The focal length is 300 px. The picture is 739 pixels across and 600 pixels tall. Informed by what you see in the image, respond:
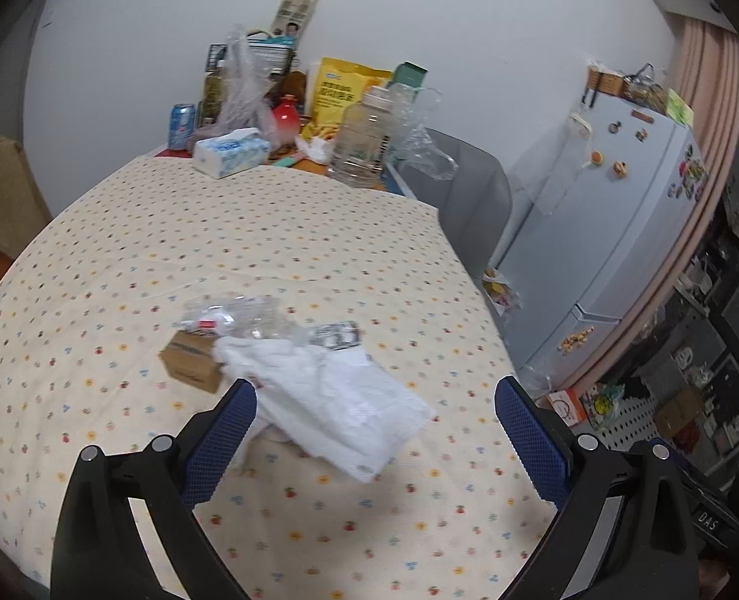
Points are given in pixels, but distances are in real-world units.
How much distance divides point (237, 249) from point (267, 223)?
0.269ft

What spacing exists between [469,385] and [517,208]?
47.32 inches

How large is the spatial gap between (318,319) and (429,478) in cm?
18.3

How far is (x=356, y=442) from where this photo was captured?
0.16 meters

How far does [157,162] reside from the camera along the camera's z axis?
466 mm

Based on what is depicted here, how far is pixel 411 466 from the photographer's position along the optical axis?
20.8 centimetres

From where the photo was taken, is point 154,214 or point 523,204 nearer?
point 154,214

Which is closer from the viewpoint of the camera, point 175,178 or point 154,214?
point 154,214

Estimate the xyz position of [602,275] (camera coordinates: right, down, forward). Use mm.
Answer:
(849, -88, 847)

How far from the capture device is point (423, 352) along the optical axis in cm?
30.9

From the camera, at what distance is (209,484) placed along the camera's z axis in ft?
0.21

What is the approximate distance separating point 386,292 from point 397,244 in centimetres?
13.5

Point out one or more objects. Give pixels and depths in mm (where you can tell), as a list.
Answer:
- dotted tablecloth (277,238): 383 mm
- crumpled white paper towel (335,399)
- printed wrapper (338,334): 254 mm
- tissue box (230,153): 454 mm
- small brown cardboard box (191,362): 188 mm
- clear plastic jug (362,140)

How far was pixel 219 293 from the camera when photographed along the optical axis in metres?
0.28

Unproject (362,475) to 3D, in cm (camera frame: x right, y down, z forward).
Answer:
(-0.4, 10.2, 15.4)

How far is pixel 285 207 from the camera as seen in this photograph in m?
0.46

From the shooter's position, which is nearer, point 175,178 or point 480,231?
point 175,178

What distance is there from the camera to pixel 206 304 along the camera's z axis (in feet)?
0.86
